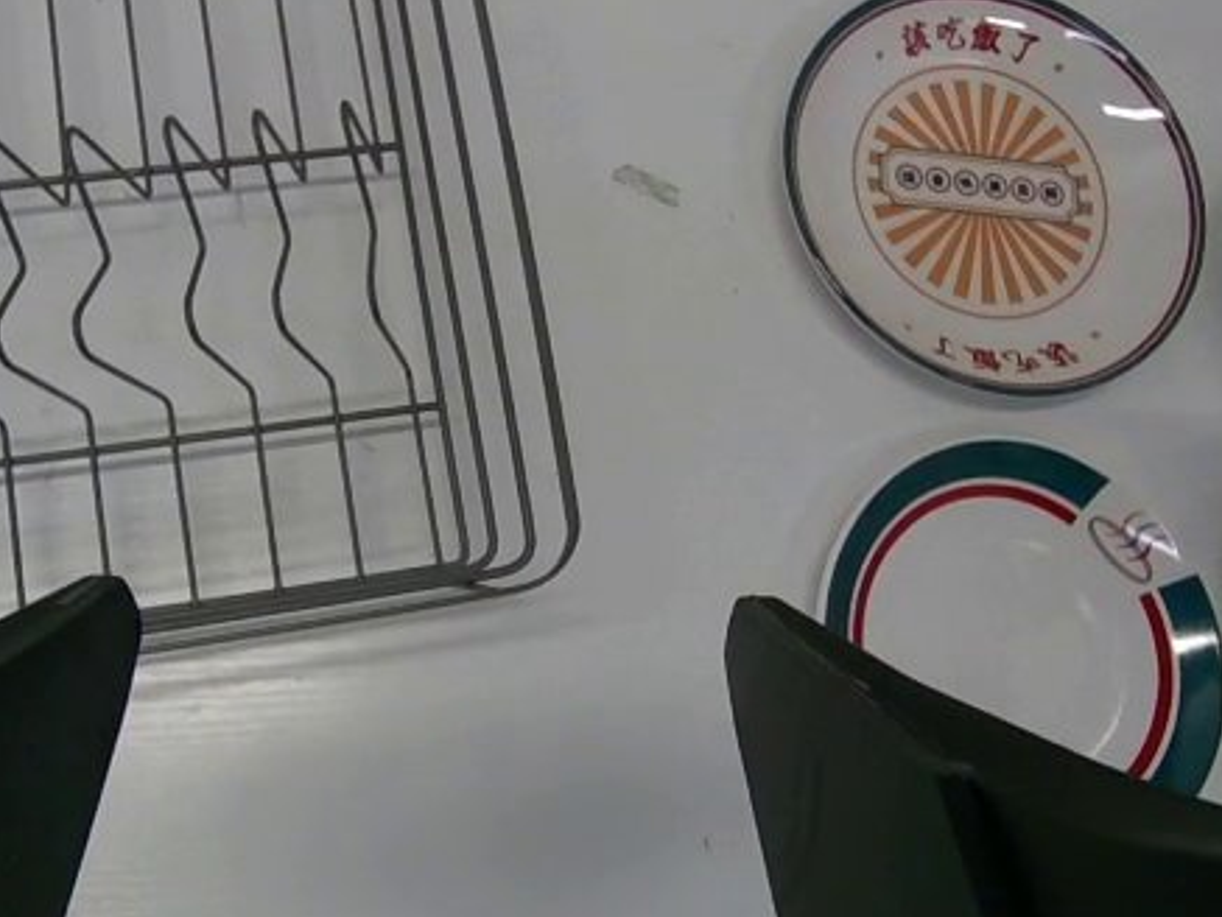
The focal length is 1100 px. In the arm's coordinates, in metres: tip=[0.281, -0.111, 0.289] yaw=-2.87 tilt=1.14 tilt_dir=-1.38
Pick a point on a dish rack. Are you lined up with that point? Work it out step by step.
Dish rack: pixel (99, 236)
Spot straight below the gripper: (343, 705)
Gap right in the picture ≈ -0.104 m
Gap up in the picture ≈ 0.184 m
Picture right, in the arm's axes = (cos(yaw), sin(yaw)) = (cos(-2.87), sin(-2.87)) = (-0.963, -0.268)
Picture up, in the arm's axes = (-sin(yaw), cos(yaw)) = (0.268, -0.963)
Move = gap right × picture right + gap up × picture up = -0.104 × (-0.963, -0.268) + 0.184 × (0.268, -0.963) = (0.149, -0.149) m
New position = tip + move = (0.281, -0.111) + (0.149, -0.149) = (0.430, -0.260) m
Length of the move = √(0.149² + (-0.149)²) = 0.211 m
Lined up (within 0.02 m)? 0.211 ≥ 0.02, so no
